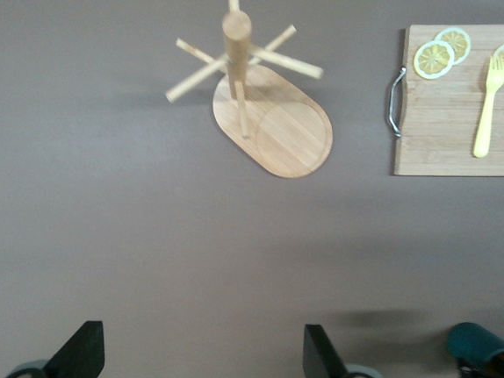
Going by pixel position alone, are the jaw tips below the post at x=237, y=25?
Yes
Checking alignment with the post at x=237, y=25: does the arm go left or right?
Right
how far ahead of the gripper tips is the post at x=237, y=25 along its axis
Around 14.4 centimetres
